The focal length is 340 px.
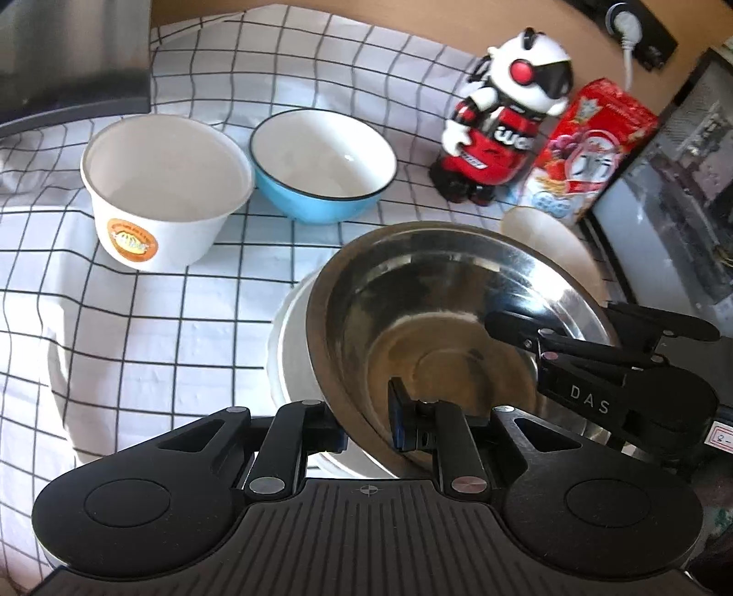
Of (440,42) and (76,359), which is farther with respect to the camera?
(440,42)

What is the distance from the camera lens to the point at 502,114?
30.4 centimetres

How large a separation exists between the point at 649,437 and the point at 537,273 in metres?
0.116

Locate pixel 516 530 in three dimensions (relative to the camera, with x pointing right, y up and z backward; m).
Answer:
(0.025, -0.039, -0.045)

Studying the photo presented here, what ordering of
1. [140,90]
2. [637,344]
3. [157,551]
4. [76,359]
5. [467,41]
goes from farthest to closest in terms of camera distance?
[467,41] → [140,90] → [76,359] → [637,344] → [157,551]

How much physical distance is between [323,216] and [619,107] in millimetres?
379

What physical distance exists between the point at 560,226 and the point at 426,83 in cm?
25.1

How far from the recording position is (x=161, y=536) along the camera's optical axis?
41mm

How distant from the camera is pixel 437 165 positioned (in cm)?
41.9

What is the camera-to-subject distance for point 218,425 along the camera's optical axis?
8.2cm

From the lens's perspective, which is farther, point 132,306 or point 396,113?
point 396,113

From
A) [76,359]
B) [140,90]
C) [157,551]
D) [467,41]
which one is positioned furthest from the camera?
[467,41]

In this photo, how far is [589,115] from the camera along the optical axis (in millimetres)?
295

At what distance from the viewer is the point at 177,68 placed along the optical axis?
0.268 metres

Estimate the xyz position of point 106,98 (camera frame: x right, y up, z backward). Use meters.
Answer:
(-0.244, 0.190, -0.206)

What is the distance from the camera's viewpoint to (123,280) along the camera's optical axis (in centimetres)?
24.2

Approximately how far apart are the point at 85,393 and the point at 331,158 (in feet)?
1.065

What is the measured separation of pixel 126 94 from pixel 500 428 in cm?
36.4

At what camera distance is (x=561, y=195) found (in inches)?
14.85

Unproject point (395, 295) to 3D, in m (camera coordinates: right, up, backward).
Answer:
(0.014, 0.004, -0.178)

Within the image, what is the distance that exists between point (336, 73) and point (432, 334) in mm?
333

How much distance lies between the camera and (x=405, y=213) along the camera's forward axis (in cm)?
38.3
